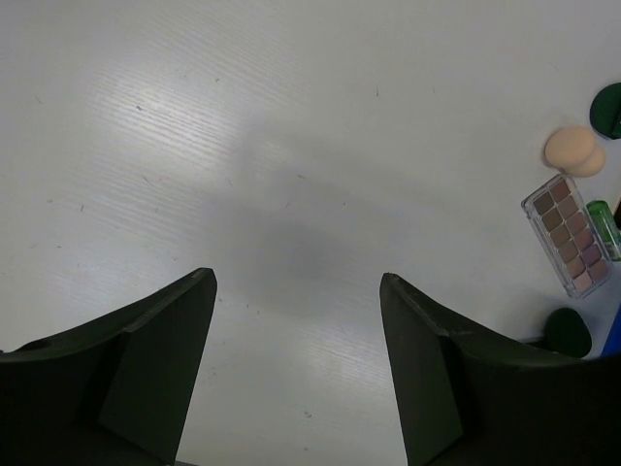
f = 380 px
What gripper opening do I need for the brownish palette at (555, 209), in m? 0.052 m
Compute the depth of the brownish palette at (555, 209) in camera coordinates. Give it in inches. 14.7 in
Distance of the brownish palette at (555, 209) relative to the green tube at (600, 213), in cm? 4.6 cm
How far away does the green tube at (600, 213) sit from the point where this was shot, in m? 0.375 m
